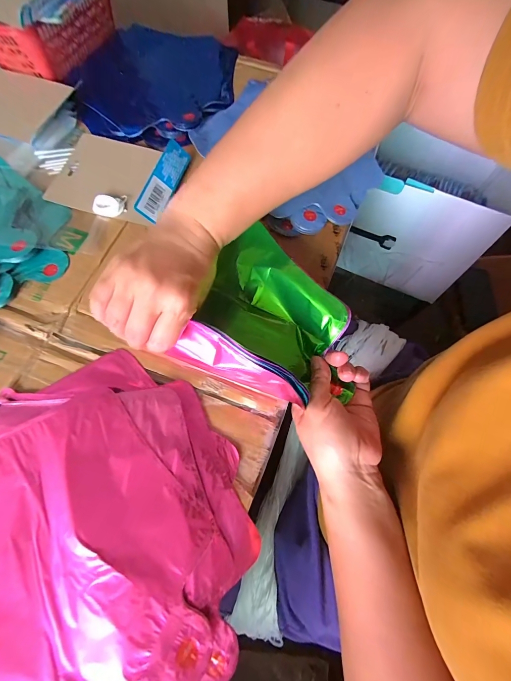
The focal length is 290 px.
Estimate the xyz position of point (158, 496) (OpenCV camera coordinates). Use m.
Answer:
(-0.080, 0.129, 0.243)

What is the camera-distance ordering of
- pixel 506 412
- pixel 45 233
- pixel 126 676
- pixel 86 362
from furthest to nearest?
pixel 45 233 > pixel 86 362 > pixel 126 676 > pixel 506 412

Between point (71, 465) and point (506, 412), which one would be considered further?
point (71, 465)

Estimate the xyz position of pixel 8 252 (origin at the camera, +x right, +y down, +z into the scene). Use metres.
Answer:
(-0.267, -0.095, 0.320)

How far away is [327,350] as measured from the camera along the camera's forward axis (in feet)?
0.940

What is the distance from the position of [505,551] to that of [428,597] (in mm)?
57

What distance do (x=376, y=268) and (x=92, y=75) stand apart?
592 mm

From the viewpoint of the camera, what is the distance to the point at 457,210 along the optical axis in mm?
508

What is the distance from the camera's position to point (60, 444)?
0.254 m

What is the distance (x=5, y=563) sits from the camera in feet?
0.748

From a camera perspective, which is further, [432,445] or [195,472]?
[195,472]

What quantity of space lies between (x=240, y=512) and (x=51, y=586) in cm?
15.0

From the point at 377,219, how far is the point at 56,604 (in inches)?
26.48

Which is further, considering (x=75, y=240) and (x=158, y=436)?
(x=75, y=240)

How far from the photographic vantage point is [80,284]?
1.062ft

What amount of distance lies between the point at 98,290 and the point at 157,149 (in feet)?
0.890

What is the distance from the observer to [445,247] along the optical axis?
56.2 cm

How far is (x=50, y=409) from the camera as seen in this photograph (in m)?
0.266

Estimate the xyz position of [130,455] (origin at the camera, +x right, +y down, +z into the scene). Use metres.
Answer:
(-0.107, 0.099, 0.252)

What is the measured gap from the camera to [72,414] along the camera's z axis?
26.3 centimetres

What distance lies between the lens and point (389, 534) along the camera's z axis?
23.1cm

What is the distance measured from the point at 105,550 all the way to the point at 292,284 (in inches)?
10.80

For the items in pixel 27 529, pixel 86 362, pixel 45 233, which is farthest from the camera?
pixel 45 233
